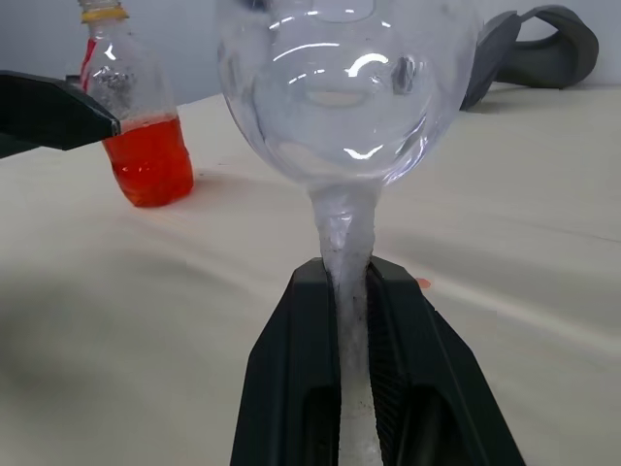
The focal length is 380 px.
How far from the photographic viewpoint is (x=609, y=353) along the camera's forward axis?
0.155 m

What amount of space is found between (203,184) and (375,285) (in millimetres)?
320

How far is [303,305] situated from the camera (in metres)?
0.072

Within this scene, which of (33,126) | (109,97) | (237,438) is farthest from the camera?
(109,97)

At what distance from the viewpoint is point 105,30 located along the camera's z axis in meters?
0.275

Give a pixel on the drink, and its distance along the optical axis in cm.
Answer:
(149, 155), 31.3 cm

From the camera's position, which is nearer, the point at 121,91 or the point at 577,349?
the point at 577,349

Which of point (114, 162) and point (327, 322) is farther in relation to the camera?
point (114, 162)

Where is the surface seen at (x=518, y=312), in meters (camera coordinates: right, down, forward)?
(0.102, 0.038, 0.181)

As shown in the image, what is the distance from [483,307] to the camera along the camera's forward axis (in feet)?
0.611

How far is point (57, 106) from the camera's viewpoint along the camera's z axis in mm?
153

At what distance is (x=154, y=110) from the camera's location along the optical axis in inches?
12.16

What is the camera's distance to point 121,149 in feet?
0.988

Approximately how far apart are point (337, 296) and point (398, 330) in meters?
0.021

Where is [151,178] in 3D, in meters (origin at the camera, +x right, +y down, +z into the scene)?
(-0.128, -0.046, 0.320)

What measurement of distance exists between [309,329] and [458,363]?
0.083 feet

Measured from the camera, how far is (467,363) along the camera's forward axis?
0.063m

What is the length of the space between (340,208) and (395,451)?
0.169 ft
